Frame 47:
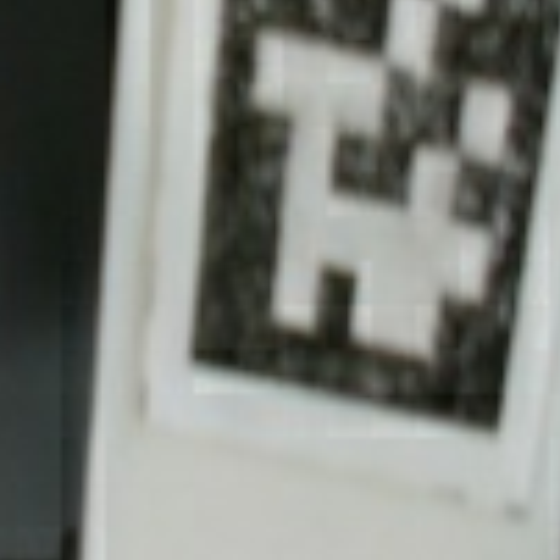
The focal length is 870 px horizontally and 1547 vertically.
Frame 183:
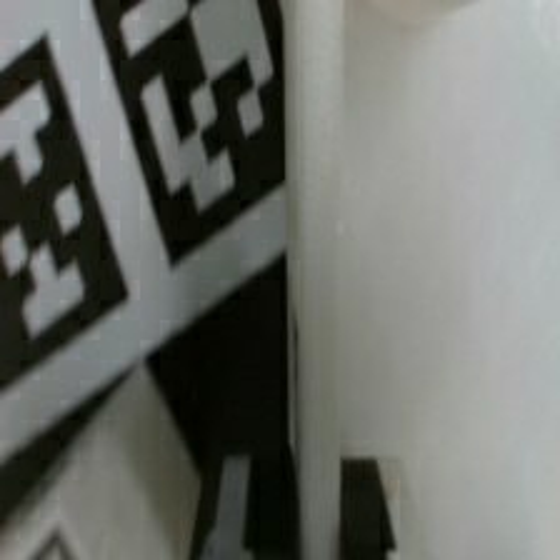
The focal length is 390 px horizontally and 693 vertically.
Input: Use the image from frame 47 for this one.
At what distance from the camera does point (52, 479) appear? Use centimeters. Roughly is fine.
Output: ~10 centimeters
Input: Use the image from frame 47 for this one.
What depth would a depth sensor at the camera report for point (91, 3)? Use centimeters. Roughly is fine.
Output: ~9 centimeters
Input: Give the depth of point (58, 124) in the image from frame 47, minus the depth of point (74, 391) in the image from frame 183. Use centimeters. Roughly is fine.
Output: -3 centimeters
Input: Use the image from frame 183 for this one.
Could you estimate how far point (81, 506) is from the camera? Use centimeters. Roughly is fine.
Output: ~10 centimeters
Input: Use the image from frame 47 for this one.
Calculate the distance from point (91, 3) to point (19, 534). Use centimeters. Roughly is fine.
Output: ~4 centimeters
